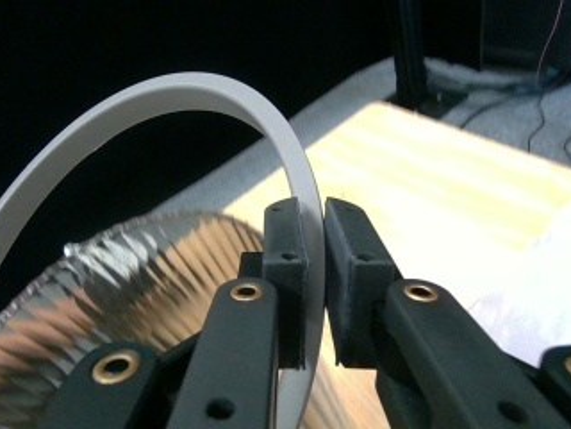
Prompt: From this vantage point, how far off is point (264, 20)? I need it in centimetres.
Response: 132.1 cm

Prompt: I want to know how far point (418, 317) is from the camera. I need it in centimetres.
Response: 6.7 cm

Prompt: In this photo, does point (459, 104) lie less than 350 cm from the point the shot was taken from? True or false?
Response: true

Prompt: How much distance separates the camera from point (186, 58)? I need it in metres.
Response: 1.216 m

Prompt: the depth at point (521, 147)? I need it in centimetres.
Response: 134.1 cm

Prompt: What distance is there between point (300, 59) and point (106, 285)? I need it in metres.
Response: 1.442 m

